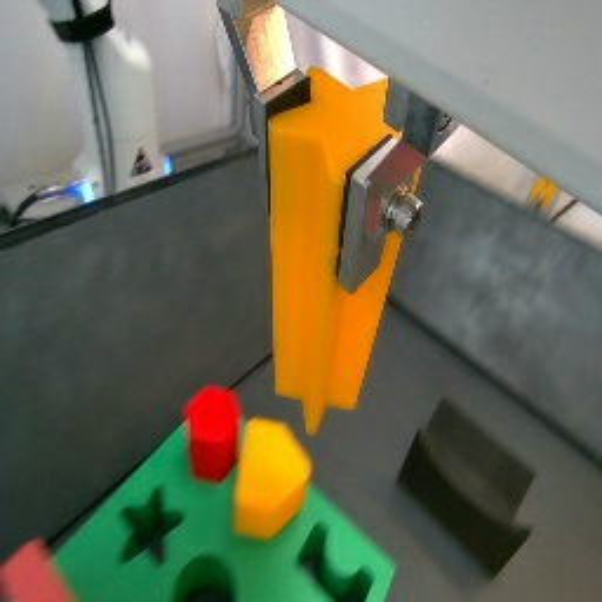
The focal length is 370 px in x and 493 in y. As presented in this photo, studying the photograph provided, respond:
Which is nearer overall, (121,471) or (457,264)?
(121,471)

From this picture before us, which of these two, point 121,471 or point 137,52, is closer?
point 121,471

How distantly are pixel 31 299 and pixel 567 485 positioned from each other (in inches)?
25.20

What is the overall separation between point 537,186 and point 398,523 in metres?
0.488

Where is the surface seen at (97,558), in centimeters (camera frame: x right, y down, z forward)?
(-16.3, 15.9, 30.3)

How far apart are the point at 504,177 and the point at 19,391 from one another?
0.758 metres

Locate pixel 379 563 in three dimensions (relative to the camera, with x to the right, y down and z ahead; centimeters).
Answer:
(7.7, 17.6, 33.0)

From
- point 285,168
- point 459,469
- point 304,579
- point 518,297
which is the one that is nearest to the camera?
point 285,168

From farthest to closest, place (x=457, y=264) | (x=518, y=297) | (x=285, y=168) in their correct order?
(x=457, y=264) → (x=518, y=297) → (x=285, y=168)

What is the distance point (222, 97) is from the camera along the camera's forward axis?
108.4 cm

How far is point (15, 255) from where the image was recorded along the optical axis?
0.349 meters

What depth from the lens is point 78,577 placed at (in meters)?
0.293

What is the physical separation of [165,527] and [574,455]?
1.727 feet

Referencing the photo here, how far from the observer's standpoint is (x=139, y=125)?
0.562 metres

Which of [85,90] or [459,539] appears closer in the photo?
[459,539]

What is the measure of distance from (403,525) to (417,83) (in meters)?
0.409

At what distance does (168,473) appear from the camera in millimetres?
355

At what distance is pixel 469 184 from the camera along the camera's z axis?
0.625 m

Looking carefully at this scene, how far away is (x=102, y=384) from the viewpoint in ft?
1.270

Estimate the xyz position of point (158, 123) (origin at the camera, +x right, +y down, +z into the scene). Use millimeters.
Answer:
(-359, -359, 972)

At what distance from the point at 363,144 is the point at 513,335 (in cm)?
53.5

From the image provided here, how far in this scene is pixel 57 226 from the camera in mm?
378

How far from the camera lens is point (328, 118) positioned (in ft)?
0.433
